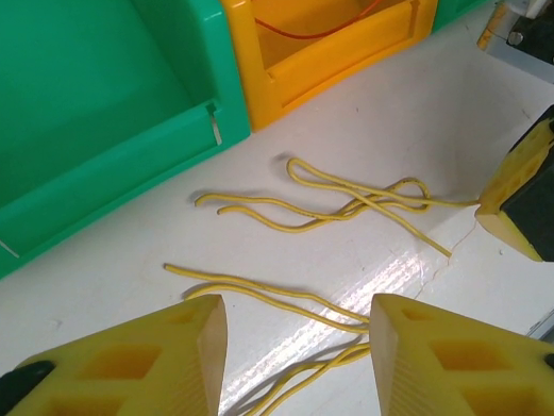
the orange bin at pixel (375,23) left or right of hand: Right.
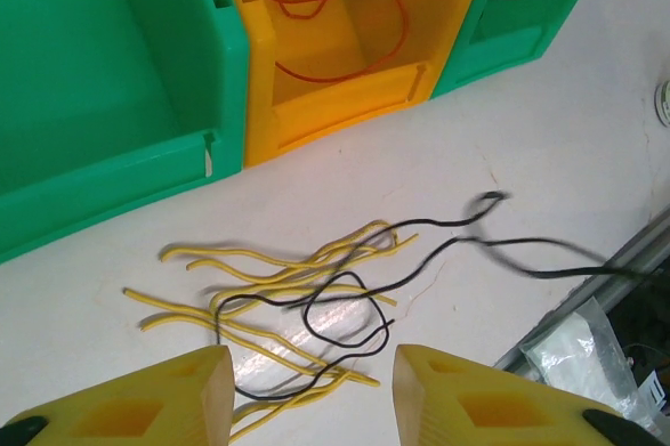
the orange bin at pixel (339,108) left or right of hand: Right.
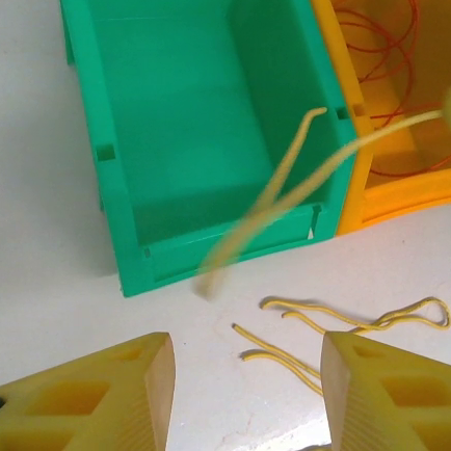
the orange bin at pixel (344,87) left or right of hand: Right.
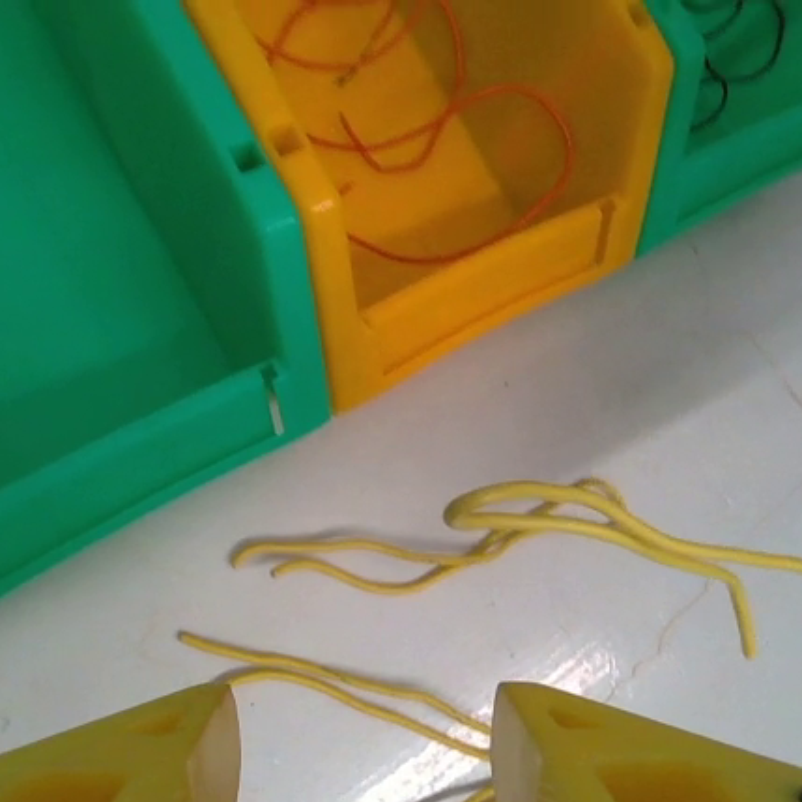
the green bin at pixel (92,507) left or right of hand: Left.
